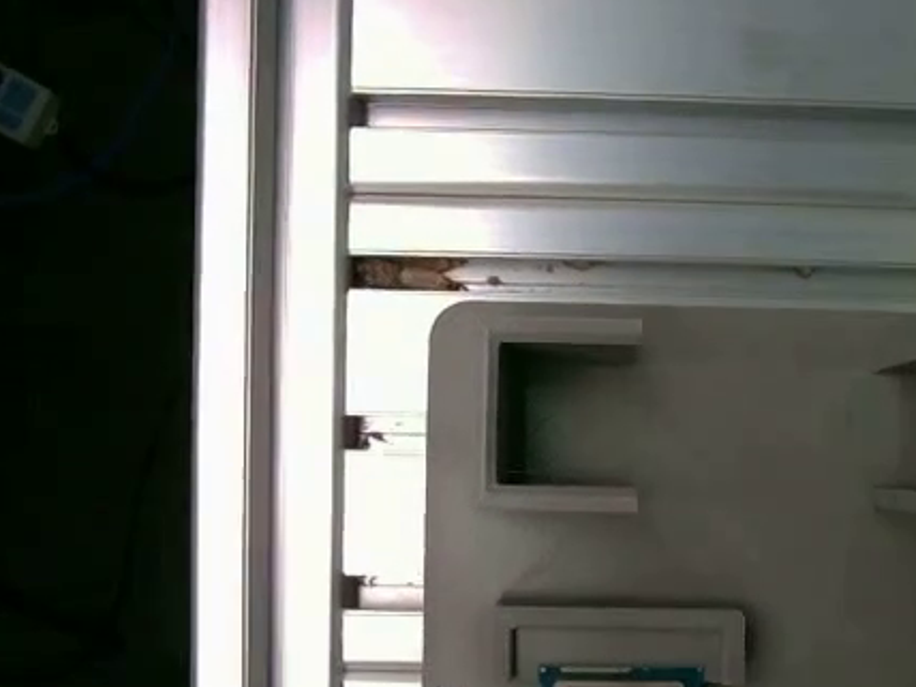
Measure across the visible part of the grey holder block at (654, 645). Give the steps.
Actual size ~ 5.6 cm
Opposite edges: (499, 642), (743, 647)
Apparent size = sqrt((743 - 499)**2 + (647 - 642)**2) = 244 px
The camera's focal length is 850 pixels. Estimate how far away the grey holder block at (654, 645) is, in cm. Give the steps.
Distance from the camera = focal length * actual size / apparent size = 850 * 5.6 / 244 = 19.5 cm
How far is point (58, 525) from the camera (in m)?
1.049
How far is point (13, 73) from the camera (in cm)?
103.1
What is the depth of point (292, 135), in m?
0.210
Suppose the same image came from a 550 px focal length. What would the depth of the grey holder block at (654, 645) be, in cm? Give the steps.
Distance from the camera = focal length * actual size / apparent size = 550 * 5.6 / 244 = 12.6 cm
